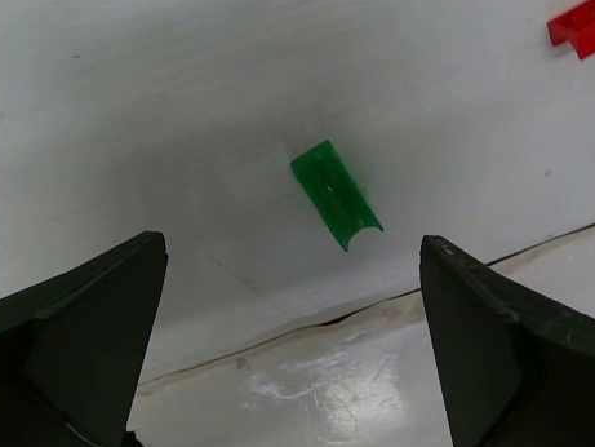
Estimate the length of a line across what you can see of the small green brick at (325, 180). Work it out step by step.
Physical size: about 3.3 cm
Edge pixels: (307, 151), (357, 231)
Apparent size = sqrt((357 - 307)^2 + (231 - 151)^2) = 94 px
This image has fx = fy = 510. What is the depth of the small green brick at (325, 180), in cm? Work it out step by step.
Distance from the camera = focal length * physical size / apparent size = 510 * 3.3 / 94 = 17.9 cm
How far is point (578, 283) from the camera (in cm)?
23.1
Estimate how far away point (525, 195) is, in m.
0.203
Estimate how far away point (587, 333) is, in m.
0.076
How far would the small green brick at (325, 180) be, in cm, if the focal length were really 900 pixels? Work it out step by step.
Distance from the camera = focal length * physical size / apparent size = 900 * 3.3 / 94 = 31.6 cm
